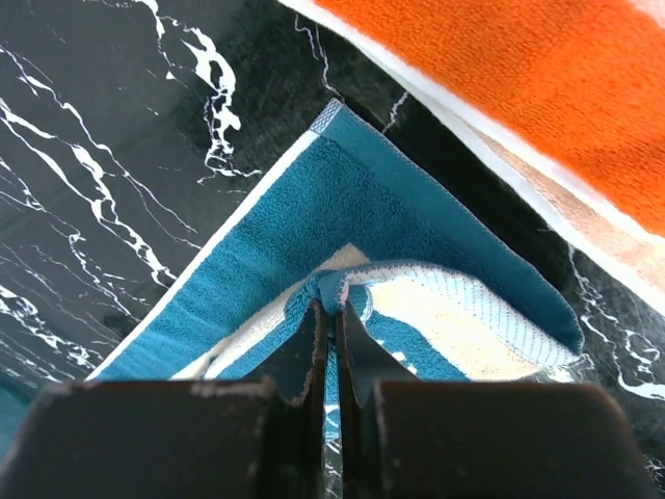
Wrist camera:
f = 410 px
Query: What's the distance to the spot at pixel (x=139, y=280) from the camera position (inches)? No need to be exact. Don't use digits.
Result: eleven inches
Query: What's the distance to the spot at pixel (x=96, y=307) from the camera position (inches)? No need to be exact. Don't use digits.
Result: thirteen inches
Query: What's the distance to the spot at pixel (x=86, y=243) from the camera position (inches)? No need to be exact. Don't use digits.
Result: eleven inches
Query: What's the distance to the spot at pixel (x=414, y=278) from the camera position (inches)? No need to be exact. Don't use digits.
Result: seven inches
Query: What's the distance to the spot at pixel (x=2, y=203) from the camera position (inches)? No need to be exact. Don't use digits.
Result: eleven inches
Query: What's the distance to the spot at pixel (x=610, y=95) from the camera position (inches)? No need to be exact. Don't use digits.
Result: five inches
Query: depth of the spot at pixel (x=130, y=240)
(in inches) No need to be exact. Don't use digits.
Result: ten inches
